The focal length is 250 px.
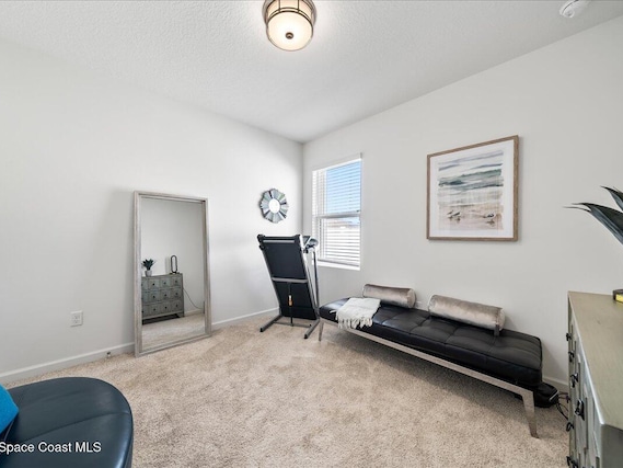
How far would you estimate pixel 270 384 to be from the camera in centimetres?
206

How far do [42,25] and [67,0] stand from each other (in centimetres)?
45

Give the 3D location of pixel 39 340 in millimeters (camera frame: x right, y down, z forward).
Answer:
(-2358, 921, 2125)

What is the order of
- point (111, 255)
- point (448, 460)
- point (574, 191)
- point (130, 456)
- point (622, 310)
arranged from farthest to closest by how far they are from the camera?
point (111, 255)
point (574, 191)
point (448, 460)
point (622, 310)
point (130, 456)

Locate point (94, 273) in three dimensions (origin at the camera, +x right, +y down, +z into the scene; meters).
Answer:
(-2.11, 0.38, 2.40)

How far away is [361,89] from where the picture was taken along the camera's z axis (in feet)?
8.82

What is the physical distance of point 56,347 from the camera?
220cm

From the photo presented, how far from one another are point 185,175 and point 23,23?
1.60 m

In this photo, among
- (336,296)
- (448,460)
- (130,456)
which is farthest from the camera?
(336,296)

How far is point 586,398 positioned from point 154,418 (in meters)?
2.19

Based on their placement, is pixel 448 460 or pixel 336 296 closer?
pixel 448 460

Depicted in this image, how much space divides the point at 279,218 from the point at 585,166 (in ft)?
10.5

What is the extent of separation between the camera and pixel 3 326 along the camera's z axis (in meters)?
1.98

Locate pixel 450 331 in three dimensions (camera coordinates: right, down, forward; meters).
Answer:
(1.15, 0.81, 2.15)

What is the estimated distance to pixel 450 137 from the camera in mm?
2606

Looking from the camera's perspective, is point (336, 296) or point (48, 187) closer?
point (48, 187)

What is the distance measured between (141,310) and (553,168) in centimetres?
395

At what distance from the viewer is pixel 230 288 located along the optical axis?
340 centimetres

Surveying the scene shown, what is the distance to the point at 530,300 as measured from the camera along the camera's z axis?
2159mm

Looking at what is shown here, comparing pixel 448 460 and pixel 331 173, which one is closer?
pixel 448 460

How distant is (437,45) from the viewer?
6.82 feet

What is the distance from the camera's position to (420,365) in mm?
2360

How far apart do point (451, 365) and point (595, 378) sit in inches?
60.6
